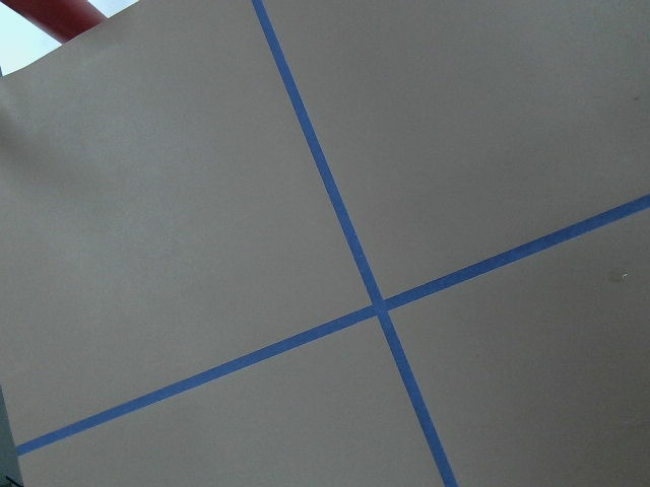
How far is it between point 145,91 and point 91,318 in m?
0.238

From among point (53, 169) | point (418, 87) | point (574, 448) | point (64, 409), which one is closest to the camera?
point (574, 448)

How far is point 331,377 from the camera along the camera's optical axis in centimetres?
41.1

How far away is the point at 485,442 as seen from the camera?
377 mm

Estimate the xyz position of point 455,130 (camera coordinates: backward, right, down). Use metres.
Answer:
(-0.412, 0.113, -0.101)

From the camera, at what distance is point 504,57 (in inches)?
16.15

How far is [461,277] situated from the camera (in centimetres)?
39.6

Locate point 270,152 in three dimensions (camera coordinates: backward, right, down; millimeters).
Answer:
(-450, -52, -89)

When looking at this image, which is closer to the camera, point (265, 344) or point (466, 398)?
point (466, 398)

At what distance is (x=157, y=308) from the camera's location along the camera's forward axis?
1.499 ft

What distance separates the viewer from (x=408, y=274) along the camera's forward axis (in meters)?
0.407

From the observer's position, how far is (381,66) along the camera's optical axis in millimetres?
435

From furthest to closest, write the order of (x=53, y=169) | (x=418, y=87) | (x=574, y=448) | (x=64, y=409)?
(x=53, y=169) > (x=64, y=409) > (x=418, y=87) > (x=574, y=448)

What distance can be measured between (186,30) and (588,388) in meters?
0.496

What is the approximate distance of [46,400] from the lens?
47.3 cm

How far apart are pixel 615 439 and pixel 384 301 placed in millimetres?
203

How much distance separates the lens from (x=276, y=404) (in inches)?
16.52

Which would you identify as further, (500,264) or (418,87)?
(418,87)

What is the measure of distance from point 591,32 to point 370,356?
33.2cm

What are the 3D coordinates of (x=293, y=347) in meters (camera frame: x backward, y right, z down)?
(-0.422, -0.029, 0.091)

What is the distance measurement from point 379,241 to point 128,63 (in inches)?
12.95

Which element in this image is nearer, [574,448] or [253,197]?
[574,448]

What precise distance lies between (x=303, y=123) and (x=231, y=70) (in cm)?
9.7
